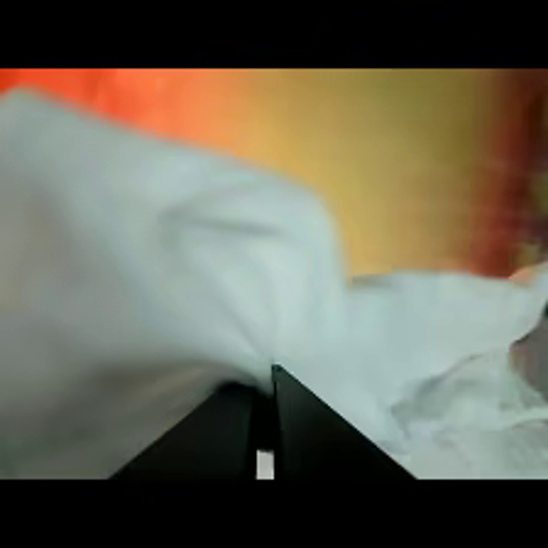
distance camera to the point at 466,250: 23 in
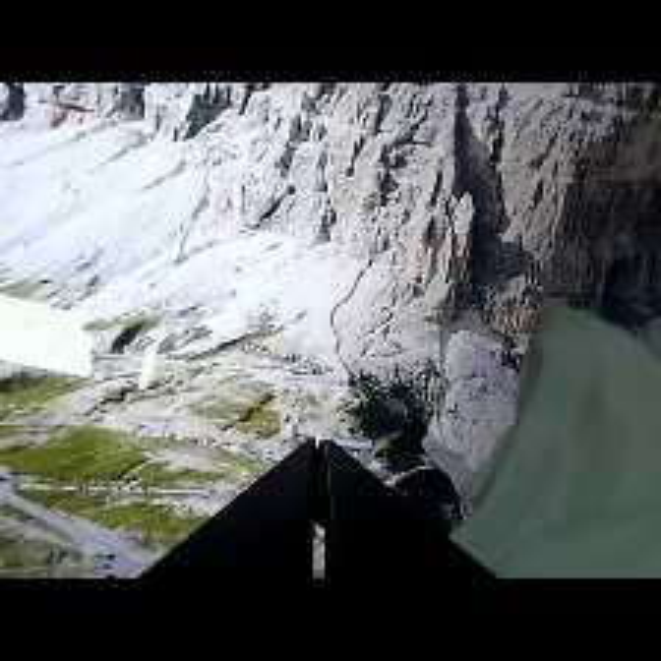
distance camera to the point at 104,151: 15 in
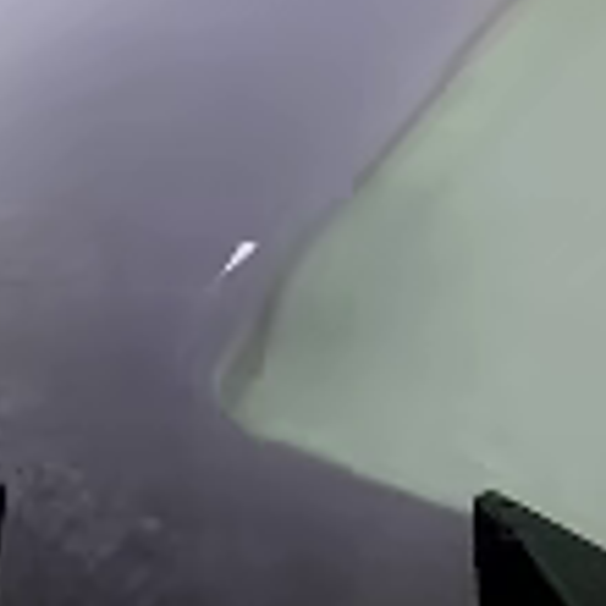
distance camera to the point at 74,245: 11 in
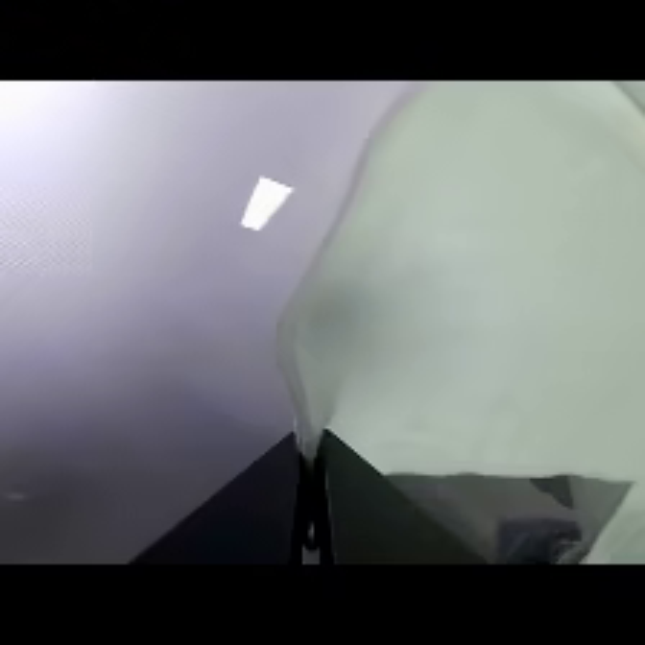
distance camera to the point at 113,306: 6 in
